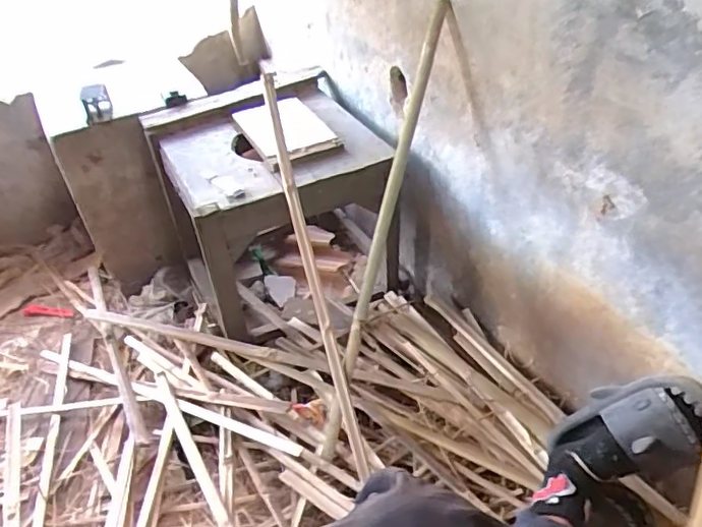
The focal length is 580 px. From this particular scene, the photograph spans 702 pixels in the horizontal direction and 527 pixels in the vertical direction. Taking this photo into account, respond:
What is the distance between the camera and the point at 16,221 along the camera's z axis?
139.1cm

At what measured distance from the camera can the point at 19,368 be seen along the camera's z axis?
1.258m

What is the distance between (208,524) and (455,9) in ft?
3.050

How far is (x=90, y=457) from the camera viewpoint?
1.069 meters

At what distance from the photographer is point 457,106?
1007 millimetres

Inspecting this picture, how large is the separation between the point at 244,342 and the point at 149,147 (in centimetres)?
45.3

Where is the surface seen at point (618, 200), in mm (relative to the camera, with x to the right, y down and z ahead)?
(357, -84, 777)

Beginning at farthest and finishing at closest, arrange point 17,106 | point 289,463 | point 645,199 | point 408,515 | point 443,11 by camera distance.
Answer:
point 17,106 > point 289,463 > point 443,11 > point 645,199 > point 408,515

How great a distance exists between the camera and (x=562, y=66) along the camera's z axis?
0.764 meters

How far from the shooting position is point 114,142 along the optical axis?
1188mm

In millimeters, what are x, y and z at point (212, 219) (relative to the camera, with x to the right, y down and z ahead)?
(-246, -78, 1030)

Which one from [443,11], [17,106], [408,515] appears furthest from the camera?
[17,106]

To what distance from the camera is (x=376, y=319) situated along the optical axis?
4.183 feet

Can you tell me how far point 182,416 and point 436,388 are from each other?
1.597 feet

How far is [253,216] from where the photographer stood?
1032 mm

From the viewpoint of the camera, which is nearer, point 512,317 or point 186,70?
point 512,317

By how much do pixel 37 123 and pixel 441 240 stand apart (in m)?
0.983

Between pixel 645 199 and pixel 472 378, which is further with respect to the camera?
pixel 472 378

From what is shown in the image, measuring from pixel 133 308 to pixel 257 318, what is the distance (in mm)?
305

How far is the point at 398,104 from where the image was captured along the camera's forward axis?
1146mm

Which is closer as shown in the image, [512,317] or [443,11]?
[443,11]

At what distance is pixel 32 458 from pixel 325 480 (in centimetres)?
57.6

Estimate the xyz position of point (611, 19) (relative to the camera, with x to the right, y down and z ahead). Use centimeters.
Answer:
(30.1, -28.1, 67.1)
